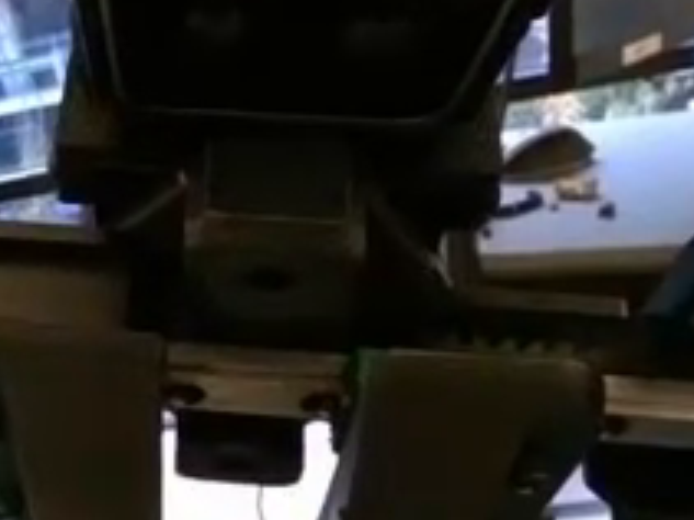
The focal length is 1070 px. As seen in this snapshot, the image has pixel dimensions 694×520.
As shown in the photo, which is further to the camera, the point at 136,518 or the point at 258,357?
the point at 258,357

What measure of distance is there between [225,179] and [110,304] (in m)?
0.023

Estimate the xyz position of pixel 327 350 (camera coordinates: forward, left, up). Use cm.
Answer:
(15.4, 0.3, -1.3)

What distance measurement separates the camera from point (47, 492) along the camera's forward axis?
0.129 meters

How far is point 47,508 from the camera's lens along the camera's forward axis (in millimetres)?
128

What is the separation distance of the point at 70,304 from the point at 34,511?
28 millimetres

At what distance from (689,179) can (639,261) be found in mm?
214

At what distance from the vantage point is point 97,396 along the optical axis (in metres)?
0.131

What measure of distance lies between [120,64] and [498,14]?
4.5cm

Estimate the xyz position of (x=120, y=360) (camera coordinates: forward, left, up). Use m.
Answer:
(0.133, 0.029, -0.013)

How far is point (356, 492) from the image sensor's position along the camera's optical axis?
133 mm

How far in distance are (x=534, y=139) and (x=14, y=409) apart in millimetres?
978

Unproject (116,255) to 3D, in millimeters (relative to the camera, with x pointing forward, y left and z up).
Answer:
(145, 32, 1)

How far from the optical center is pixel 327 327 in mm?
151

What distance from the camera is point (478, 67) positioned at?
5.42 inches

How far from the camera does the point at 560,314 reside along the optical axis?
0.503ft

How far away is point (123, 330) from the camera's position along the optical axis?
13.8 cm

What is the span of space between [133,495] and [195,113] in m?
0.050

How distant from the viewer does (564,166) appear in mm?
1092
